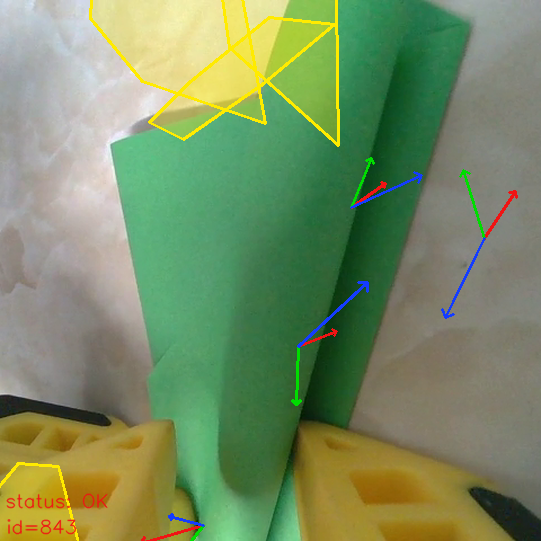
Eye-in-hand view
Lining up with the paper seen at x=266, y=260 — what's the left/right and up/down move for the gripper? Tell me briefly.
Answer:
Jog 0.005 metres right and 0.042 metres up.
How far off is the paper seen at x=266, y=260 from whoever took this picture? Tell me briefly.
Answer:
I'd say 0.075 metres.
